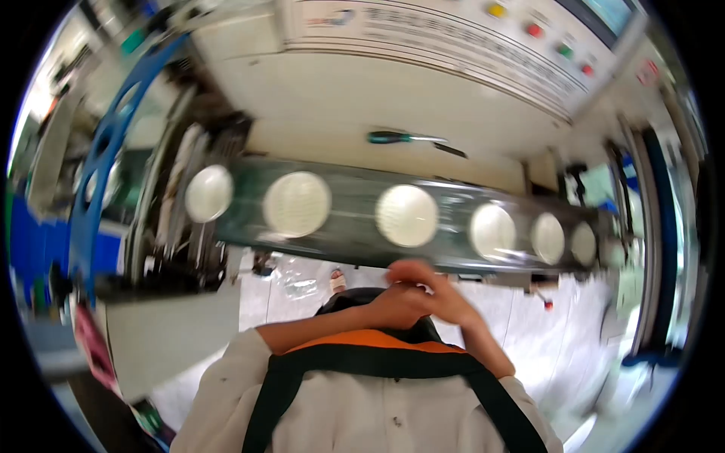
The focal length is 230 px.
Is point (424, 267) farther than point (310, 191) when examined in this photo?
No

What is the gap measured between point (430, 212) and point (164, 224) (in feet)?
1.837

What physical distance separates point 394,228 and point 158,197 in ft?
1.621

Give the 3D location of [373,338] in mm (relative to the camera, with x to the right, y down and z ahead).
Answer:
(17, 156, 263)

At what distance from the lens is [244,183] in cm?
67.5

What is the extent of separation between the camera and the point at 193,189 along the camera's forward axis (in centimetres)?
40.5

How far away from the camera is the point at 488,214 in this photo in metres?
0.428

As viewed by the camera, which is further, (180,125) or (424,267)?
(180,125)

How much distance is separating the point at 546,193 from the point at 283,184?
82.3 centimetres

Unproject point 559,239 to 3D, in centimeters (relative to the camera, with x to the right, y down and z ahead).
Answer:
(48.0, 6.2, 40.3)

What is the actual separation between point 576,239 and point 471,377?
524mm

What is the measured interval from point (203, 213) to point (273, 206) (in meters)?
0.168

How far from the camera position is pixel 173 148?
38.0 centimetres

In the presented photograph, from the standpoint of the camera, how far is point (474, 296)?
1233 mm

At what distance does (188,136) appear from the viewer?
15.96 inches

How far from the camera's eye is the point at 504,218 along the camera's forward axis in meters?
0.428

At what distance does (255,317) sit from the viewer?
1206 millimetres

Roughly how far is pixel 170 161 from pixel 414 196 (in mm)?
528

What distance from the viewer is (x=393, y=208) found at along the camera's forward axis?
41.0 cm

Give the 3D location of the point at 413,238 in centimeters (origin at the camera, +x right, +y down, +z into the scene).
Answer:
(9.4, 4.4, 40.6)
